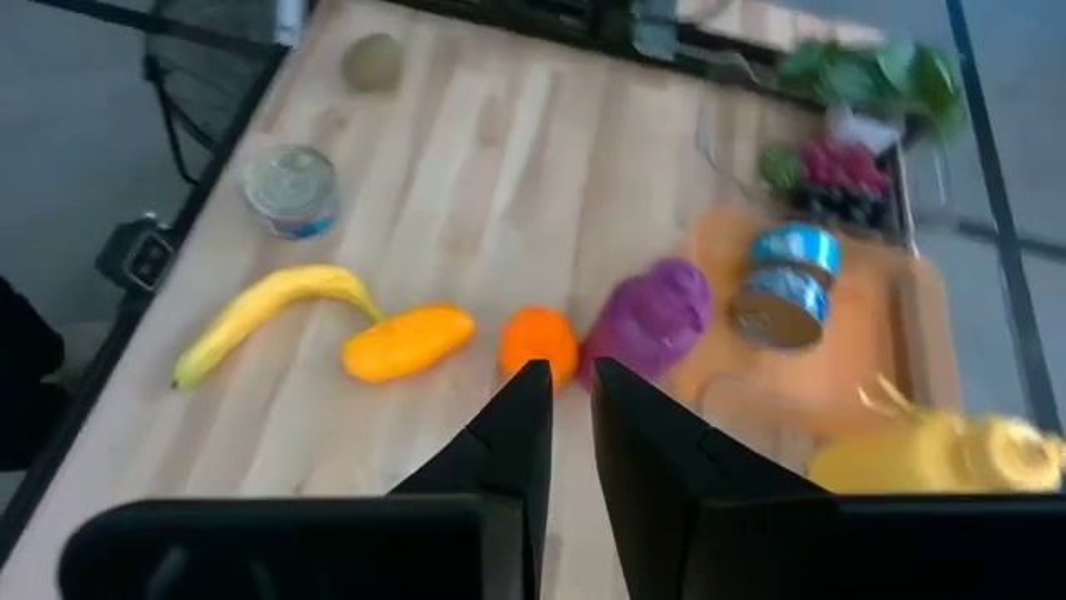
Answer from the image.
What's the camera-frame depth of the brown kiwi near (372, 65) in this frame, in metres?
about 0.594 m
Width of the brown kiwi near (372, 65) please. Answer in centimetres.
about 6.3 cm
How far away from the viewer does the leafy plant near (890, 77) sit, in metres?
about 0.560 m
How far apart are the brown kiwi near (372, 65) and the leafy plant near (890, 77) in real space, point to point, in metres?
about 0.552 m
